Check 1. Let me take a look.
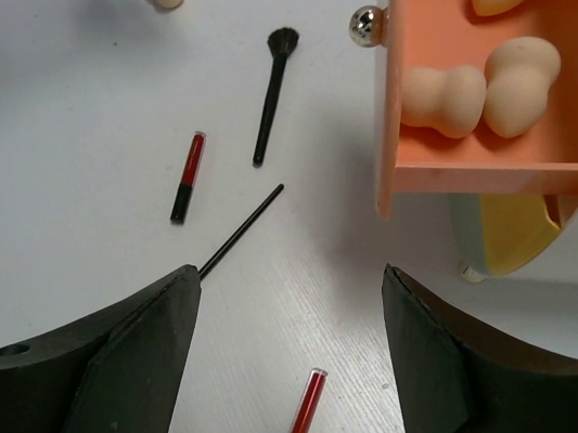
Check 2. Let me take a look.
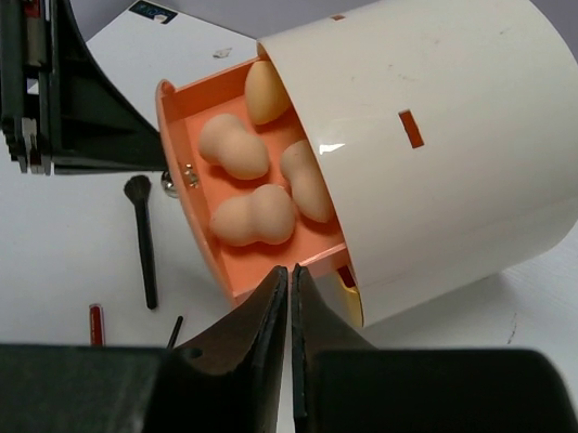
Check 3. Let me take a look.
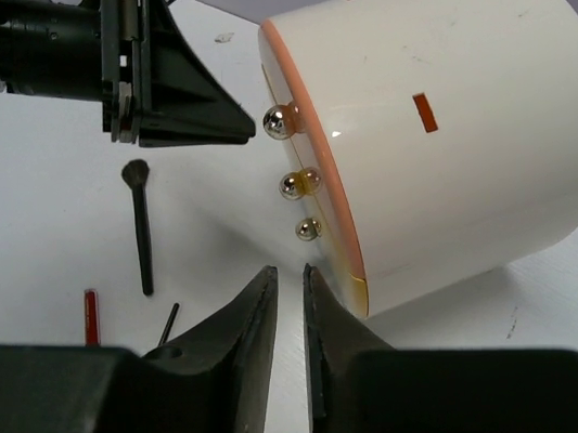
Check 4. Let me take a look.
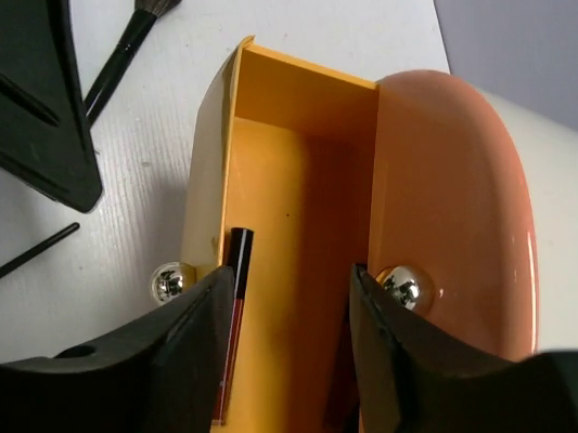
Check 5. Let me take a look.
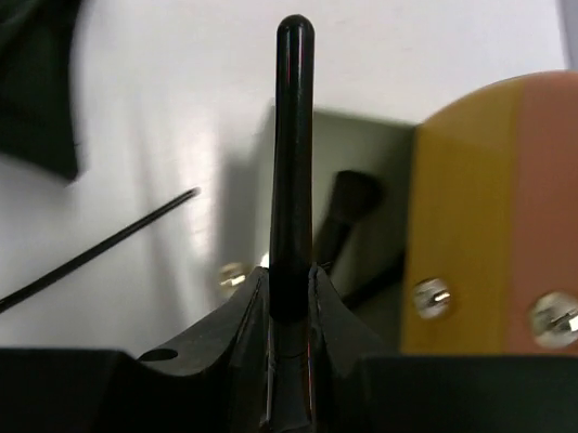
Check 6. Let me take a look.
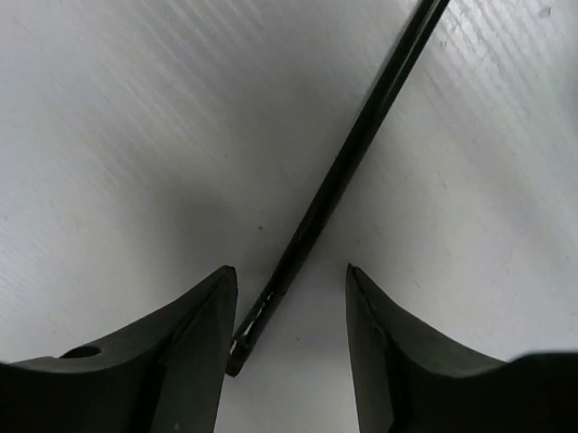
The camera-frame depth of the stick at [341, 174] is 13 cm.
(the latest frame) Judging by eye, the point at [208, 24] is 12 cm from the camera.
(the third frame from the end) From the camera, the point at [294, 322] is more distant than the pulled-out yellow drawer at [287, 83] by 4 cm.
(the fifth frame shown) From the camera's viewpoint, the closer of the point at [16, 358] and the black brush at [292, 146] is the point at [16, 358].
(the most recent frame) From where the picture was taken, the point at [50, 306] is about 17 cm away.
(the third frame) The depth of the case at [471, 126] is 23 cm.
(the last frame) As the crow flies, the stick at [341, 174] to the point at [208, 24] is 6 cm.
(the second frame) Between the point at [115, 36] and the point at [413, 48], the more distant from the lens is the point at [115, 36].
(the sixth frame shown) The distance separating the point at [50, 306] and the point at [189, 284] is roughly 6 cm.
